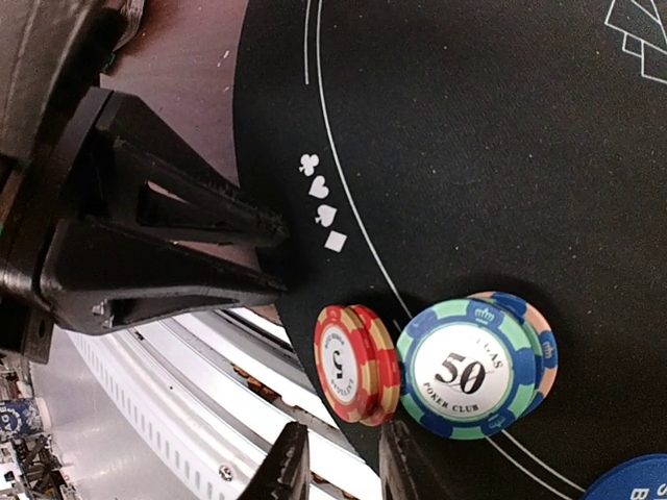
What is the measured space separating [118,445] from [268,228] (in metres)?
0.28

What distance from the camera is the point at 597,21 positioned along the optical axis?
0.08 meters

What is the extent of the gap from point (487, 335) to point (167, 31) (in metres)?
0.28

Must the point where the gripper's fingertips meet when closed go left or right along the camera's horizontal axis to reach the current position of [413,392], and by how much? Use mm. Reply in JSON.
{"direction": "right", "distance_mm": 19}

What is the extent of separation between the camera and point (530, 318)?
0.08 metres

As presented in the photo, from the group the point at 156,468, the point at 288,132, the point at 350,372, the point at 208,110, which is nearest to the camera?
the point at 350,372

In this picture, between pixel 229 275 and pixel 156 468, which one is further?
pixel 156 468

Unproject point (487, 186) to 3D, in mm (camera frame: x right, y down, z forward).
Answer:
(45, -18, 101)

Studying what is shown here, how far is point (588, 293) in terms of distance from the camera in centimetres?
8.4

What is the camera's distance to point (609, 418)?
0.08 m

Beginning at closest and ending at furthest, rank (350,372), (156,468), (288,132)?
(350,372)
(288,132)
(156,468)

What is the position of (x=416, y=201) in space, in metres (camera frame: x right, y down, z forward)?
(0.025, -0.015, 0.113)

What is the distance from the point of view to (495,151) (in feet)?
0.33

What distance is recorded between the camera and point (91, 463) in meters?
0.31

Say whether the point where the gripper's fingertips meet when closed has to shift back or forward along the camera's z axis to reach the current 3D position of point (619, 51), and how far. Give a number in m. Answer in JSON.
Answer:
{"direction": "back", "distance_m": 0.017}

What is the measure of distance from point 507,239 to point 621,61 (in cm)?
7.1

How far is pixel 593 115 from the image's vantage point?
3.25 inches

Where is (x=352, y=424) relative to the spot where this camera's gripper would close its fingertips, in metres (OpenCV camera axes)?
(0.004, 0.013, 0.031)

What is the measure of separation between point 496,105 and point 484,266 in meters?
0.05

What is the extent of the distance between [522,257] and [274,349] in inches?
4.30

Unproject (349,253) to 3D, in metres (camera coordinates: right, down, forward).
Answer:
(0.004, 0.002, 0.126)

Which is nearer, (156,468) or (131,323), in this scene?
(131,323)

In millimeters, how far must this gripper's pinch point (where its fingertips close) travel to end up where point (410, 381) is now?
25

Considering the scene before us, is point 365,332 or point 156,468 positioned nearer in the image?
point 365,332

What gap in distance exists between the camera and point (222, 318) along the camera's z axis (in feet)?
0.55

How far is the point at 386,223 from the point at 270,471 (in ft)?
0.27

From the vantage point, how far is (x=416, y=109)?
0.370ft
